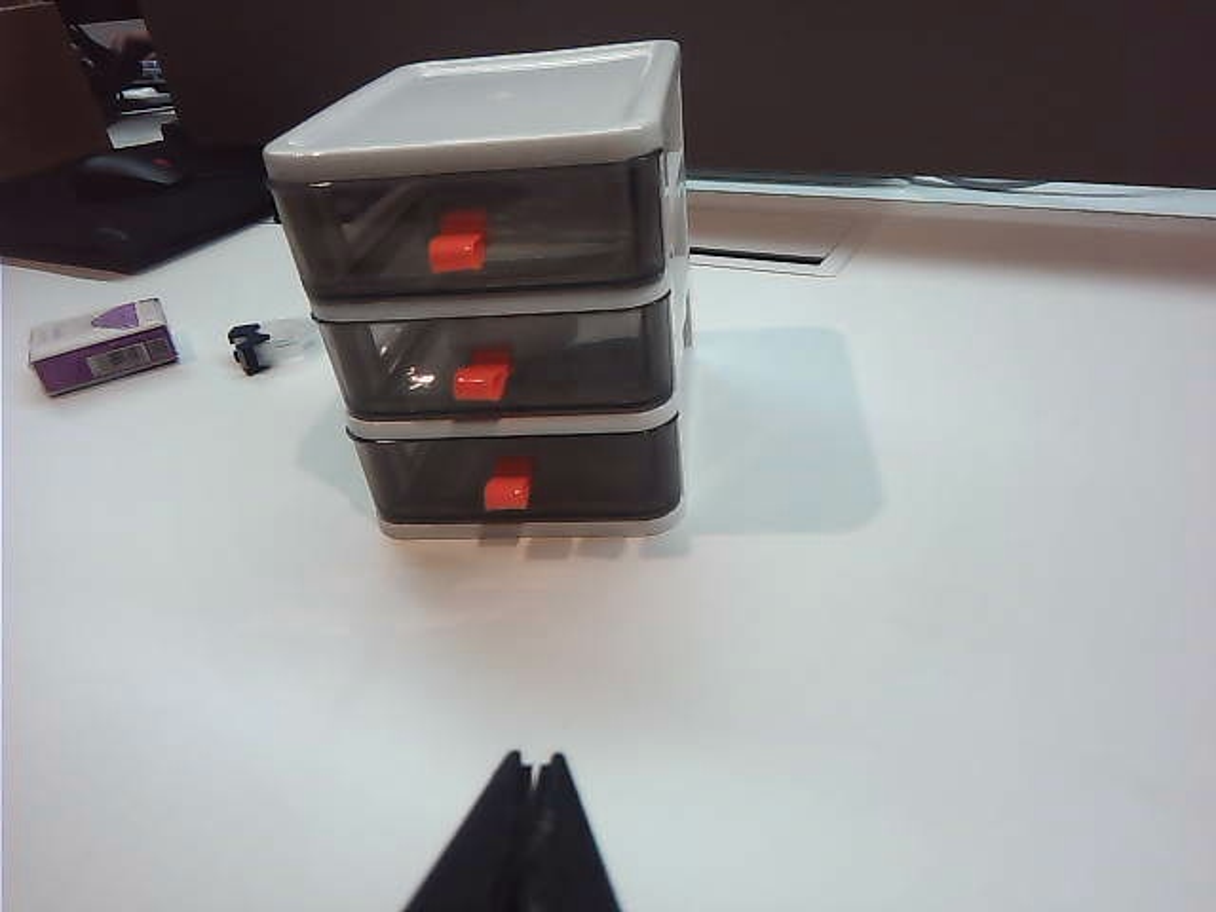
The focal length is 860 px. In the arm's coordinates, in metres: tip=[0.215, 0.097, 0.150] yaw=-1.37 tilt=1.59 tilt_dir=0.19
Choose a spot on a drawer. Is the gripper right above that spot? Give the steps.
Drawer: at (546, 475)
Going straight down, the gripper lands: below the picture
Gap right in the picture ≈ -0.031 m
Gap up in the picture ≈ 0.229 m
Picture right, in the arm's axes = (cos(yaw), sin(yaw)) = (cos(-1.37), sin(-1.37)) = (0.199, -0.980)
Picture up, in the arm's axes = (-sin(yaw), cos(yaw)) = (0.980, 0.199)
Move = gap right × picture right + gap up × picture up = -0.031 × (0.199, -0.980) + 0.229 × (0.980, 0.199) = (0.218, 0.076) m
Goal = tip + move = (0.215, 0.097) + (0.218, 0.076) = (0.433, 0.173) m
Length of the move = √(0.218² + 0.076²) = 0.231 m
Lined up (within 0.02 m)? 0.231 ≥ 0.02, so no
